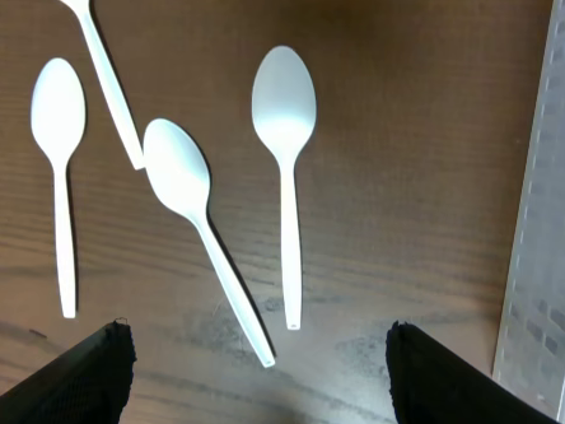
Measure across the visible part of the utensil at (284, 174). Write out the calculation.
Real size ~ 15.5 cm
Edges: (284, 46), (284, 303)
Size in the image = 303 - 46 = 257 px
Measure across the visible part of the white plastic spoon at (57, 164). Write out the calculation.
Real size ~ 14.2 cm
Edges: (57, 59), (57, 276)
Size in the image = 276 - 59 = 217 px
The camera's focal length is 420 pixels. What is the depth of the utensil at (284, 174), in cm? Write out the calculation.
Depth = focal length * real size / size in the image = 420 * 15.5 / 257 = 25.3 cm
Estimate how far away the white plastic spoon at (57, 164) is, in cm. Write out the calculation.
Depth = focal length * real size / size in the image = 420 * 14.2 / 217 = 27.5 cm
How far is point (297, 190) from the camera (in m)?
0.248
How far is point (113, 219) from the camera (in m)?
0.267
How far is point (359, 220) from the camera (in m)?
0.245
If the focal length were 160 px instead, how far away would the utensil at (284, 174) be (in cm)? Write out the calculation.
Depth = focal length * real size / size in the image = 160 * 15.5 / 257 = 9.6 cm
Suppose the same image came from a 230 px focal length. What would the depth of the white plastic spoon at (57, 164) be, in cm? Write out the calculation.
Depth = focal length * real size / size in the image = 230 * 14.2 / 217 = 15.1 cm
